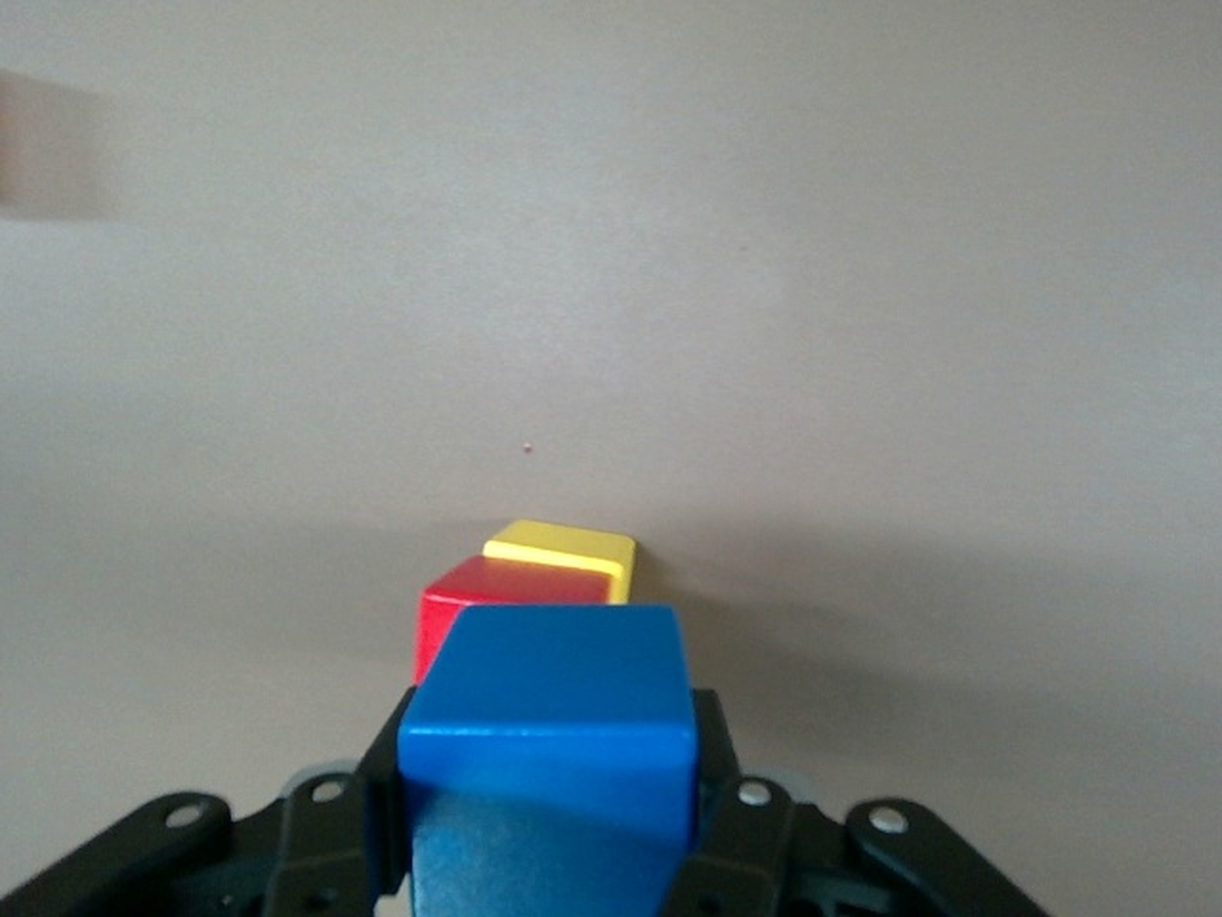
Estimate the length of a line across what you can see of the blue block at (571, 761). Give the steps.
Physical span ~ 4.9 cm
Opposite edges: (400, 761), (695, 761)
Apparent span = 695 - 400 = 295 px
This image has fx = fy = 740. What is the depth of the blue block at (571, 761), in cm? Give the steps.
Distance from the camera = focal length * physical span / apparent span = 740 * 4.9 / 295 = 12.3 cm
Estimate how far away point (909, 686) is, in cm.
29.4
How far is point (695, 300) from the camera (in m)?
0.287
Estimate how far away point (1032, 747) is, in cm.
29.1
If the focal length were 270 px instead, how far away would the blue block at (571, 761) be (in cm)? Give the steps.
Distance from the camera = focal length * physical span / apparent span = 270 * 4.9 / 295 = 4.5 cm
